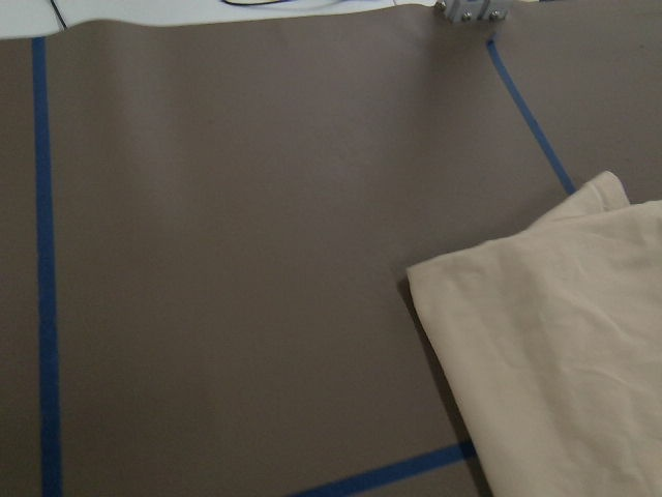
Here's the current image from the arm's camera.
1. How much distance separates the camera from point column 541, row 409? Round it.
roughly 31 centimetres
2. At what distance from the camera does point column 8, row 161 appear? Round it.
roughly 34 centimetres
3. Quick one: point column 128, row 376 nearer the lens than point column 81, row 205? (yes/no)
yes
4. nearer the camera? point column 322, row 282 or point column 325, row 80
point column 322, row 282
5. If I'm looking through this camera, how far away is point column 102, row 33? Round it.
roughly 40 centimetres
